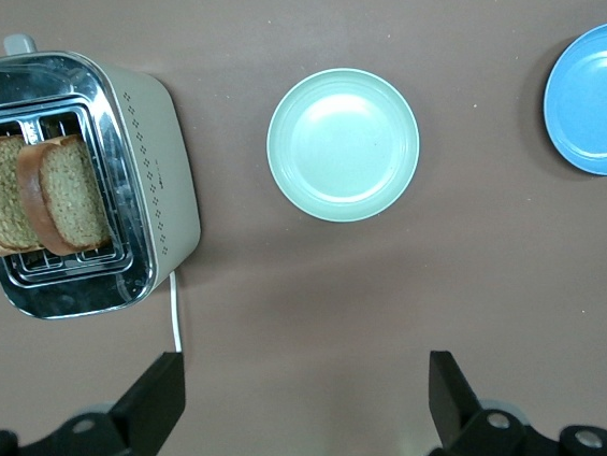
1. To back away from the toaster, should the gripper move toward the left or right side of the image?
right
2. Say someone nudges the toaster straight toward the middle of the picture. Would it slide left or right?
right
